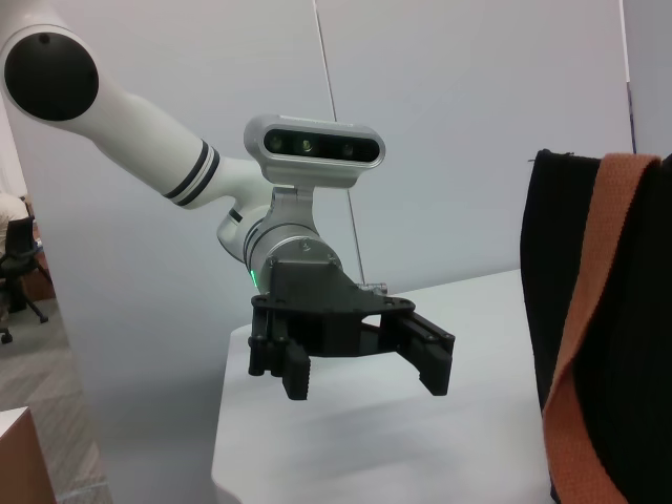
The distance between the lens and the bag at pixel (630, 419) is 0.266 m.
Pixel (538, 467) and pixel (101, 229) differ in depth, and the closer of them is pixel (538, 467).
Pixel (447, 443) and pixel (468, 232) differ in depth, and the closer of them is pixel (447, 443).
